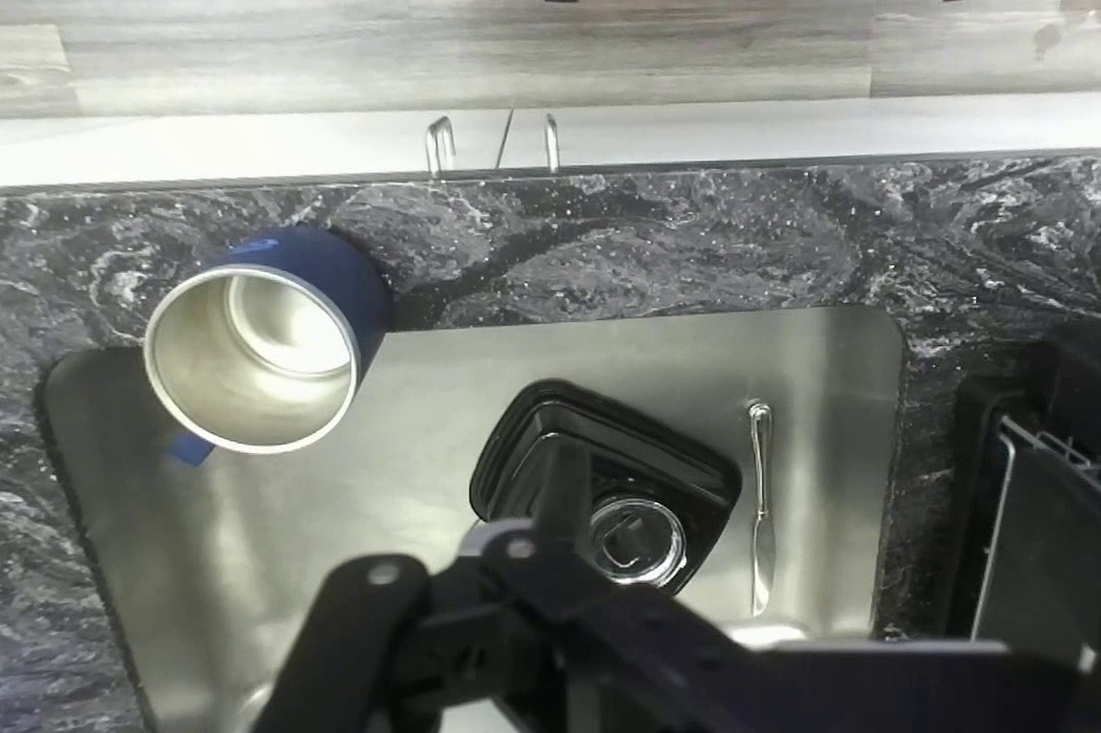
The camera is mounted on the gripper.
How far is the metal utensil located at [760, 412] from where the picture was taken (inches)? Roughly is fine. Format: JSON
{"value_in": 26}

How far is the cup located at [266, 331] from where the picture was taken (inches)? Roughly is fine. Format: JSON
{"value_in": 17}

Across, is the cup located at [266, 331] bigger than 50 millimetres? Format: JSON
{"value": true}

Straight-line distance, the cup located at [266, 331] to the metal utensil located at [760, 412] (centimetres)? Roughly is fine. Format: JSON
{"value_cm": 39}

